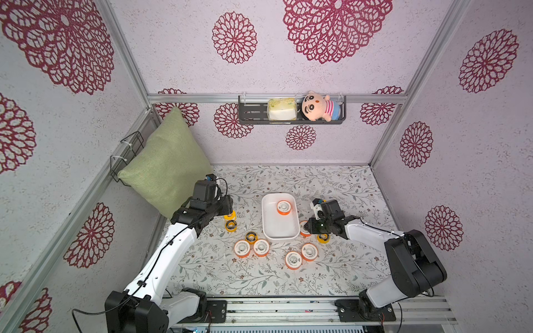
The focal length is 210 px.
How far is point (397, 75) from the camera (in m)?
0.90
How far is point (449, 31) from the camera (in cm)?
74.2
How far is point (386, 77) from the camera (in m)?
0.91
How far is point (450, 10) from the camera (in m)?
0.72
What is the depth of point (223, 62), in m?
0.85
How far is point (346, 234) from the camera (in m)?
0.67
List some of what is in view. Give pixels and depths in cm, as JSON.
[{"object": "orange white tape roll", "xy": [283, 207], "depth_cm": 103.3}, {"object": "orange white tape roll", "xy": [241, 248], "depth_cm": 90.4}, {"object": "orange white tape roll", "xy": [309, 251], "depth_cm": 89.8}, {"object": "orange white tape roll", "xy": [261, 247], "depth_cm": 90.5}, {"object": "plush doll striped shirt", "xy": [314, 106], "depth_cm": 86.2}, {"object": "orange white tape roll bottom", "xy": [293, 259], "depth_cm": 87.8}]
